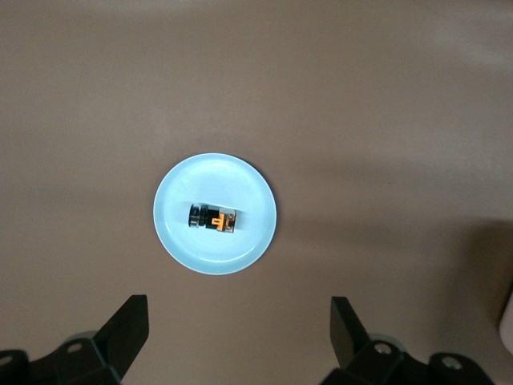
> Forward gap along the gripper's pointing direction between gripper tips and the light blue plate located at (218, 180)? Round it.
31cm
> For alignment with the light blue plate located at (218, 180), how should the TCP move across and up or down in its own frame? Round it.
5cm to the left, 6cm up
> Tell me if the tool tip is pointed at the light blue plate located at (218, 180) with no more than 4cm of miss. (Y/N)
N
